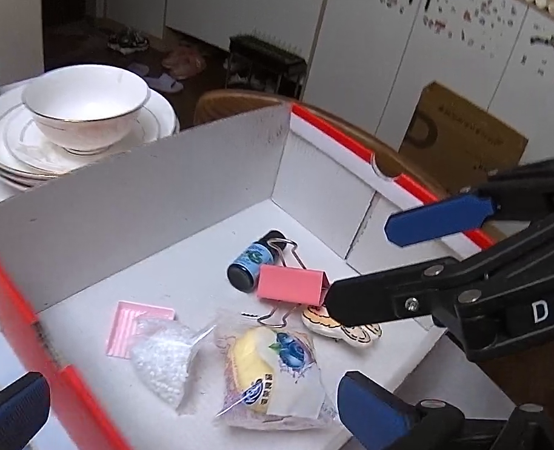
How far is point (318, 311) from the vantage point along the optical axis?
1.079 feet

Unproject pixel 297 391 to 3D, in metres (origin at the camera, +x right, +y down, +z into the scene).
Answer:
(0.014, 0.094, 0.248)

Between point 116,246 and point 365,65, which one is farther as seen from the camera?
point 365,65

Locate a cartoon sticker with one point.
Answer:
(345, 328)

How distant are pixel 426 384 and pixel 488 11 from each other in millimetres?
1613

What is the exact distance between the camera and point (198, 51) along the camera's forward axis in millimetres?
2493

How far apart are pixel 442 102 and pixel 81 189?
5.227 ft

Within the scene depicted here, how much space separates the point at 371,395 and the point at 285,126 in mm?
310

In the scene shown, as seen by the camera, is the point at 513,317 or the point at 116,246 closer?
the point at 513,317

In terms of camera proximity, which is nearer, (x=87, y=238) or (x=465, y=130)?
(x=87, y=238)

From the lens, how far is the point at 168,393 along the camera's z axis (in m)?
0.258

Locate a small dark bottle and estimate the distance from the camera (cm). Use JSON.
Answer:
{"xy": [251, 261], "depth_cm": 34.8}

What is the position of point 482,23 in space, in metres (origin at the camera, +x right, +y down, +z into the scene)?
(0.807, -0.767, 1.486)

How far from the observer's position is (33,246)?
0.255 m

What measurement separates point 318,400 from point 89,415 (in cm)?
14.0

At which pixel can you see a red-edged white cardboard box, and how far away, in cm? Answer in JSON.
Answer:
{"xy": [163, 204], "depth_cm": 33.5}

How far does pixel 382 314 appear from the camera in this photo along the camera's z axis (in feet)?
0.561

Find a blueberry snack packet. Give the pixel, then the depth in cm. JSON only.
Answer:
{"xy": [273, 373], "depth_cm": 24.7}

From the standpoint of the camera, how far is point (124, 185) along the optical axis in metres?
0.294

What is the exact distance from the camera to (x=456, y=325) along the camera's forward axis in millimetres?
140

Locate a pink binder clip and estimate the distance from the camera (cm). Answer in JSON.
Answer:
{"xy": [291, 286], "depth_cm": 33.2}

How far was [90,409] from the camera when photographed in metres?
0.154
